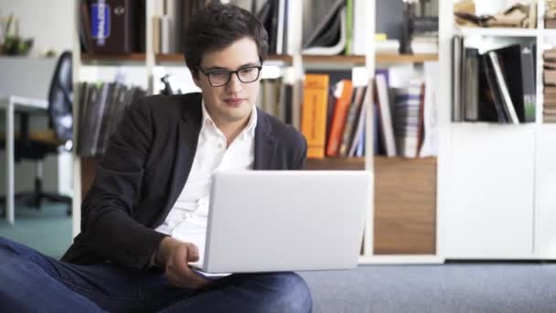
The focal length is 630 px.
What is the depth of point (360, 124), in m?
2.650
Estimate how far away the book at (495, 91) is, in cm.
265.2
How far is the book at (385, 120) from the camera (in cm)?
264.6
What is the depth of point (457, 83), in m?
2.688
